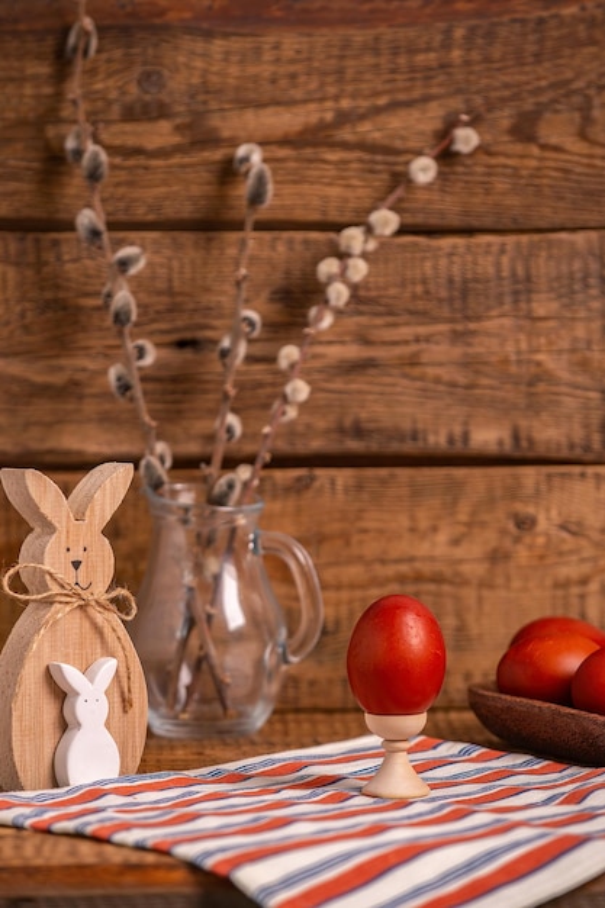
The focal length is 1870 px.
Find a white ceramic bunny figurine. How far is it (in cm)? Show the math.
Location: (86, 724)
Edges: (84, 782), (86, 670)
Apparent size = sqrt((86 - 84)^2 + (782 - 670)^2) = 112 px
Physical size ≈ 5.4 cm
Depth = focal length * physical size / apparent size = 1870 * 5.4 / 112 = 90.2 cm
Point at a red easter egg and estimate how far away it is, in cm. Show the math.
Location: (396, 657)
Edges: (392, 714), (399, 595)
Apparent size = sqrt((399 - 392)^2 + (714 - 595)^2) = 119 px
Physical size ≈ 5.5 cm
Depth = focal length * physical size / apparent size = 1870 * 5.5 / 119 = 86.4 cm
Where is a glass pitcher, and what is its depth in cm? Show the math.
Location: (216, 617)
Edges: (199, 489), (219, 733)
Apparent size = sqrt((219 - 199)^2 + (733 - 489)^2) = 245 px
Physical size ≈ 14.0 cm
Depth = focal length * physical size / apparent size = 1870 * 14.0 / 245 = 106.9 cm
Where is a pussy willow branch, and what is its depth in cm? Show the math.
Location: (314, 331)
Edges: (241, 499), (462, 113)
Apparent size = sqrt((462 - 241)^2 + (499 - 113)^2) = 445 px
Physical size ≈ 26.4 cm
Depth = focal length * physical size / apparent size = 1870 * 26.4 / 445 = 110.9 cm
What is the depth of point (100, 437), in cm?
117.0
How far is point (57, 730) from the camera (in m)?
0.908
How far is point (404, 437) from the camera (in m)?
1.190
